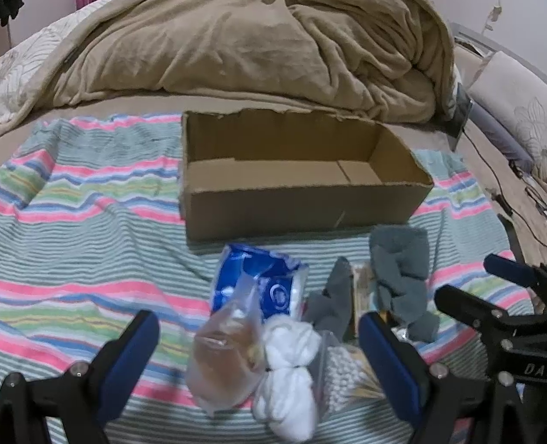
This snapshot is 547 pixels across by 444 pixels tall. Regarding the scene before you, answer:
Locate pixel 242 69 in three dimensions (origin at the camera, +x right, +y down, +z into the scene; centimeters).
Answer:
(-5.5, -29.5, 45.0)

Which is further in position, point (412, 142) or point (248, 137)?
point (412, 142)

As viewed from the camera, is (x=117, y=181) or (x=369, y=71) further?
(x=369, y=71)

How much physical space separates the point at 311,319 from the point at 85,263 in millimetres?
205

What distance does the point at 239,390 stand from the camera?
14.4cm

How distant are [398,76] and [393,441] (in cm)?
67.6

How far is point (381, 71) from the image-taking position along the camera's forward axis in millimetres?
500

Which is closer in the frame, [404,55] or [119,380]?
[119,380]

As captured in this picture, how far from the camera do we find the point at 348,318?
0.211 m

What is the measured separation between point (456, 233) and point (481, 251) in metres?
0.061

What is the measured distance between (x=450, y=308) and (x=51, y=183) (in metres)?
0.424

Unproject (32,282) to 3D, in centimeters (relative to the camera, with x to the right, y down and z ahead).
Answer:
(-22.1, 5.0, 16.6)

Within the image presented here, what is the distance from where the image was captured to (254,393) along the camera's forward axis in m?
0.173

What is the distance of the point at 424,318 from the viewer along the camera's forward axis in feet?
0.749

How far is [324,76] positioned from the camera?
47.9 centimetres

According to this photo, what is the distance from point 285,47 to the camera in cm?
44.1

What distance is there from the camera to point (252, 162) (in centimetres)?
31.5

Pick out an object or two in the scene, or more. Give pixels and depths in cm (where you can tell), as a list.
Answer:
- blue tissue pack [262,280]
- pillow [533,114]
- striped cloth [63,258]: 19.3 cm
- heaped tan blanket [259,40]: 42.8 cm
